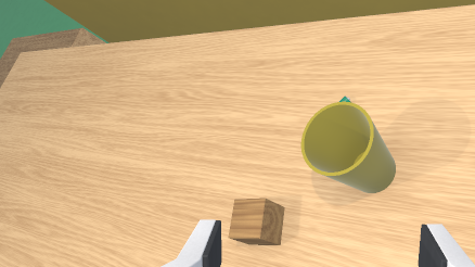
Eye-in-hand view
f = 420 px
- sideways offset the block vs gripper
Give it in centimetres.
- 5.0 cm left, more or less.
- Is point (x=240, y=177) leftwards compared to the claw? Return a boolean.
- True
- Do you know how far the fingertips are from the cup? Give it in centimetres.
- 25.4 cm in a straight line.
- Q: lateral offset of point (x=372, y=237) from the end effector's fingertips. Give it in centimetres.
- About 6.1 cm right, I think.
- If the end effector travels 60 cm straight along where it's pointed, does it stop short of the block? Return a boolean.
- False
